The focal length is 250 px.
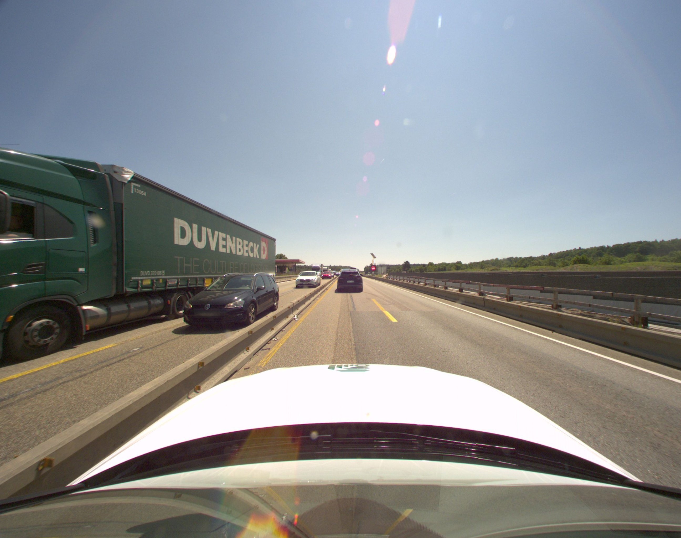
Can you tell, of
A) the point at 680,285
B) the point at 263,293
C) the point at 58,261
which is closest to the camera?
the point at 58,261

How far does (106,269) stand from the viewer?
5797 mm

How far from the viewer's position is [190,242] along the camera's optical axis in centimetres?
890

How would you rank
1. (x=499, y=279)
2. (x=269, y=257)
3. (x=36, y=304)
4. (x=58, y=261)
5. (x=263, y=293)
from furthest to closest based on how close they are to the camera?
(x=499, y=279), (x=269, y=257), (x=263, y=293), (x=58, y=261), (x=36, y=304)

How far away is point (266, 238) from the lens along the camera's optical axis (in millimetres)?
17538

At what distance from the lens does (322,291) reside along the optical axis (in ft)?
57.7

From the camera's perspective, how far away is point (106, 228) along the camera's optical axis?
581cm

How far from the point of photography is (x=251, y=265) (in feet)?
48.8

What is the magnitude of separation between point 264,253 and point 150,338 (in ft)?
38.0

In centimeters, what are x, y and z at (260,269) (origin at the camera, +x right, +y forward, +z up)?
(-541, 1624, -11)

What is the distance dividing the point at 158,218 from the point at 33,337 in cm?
390

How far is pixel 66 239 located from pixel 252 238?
9830 mm

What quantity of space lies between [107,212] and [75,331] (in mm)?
2644

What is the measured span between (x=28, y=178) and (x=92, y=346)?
129 inches

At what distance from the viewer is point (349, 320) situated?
7714 mm

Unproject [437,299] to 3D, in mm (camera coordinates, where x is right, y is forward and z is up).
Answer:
(5005, 13820, -1700)

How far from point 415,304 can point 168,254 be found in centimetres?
942

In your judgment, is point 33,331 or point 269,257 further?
point 269,257

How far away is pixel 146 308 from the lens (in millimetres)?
7104

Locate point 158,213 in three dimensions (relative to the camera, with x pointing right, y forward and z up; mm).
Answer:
(-5418, 7385, 1547)

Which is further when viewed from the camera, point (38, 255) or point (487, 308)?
point (487, 308)

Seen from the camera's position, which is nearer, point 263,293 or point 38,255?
point 38,255

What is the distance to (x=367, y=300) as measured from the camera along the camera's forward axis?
12.5 metres
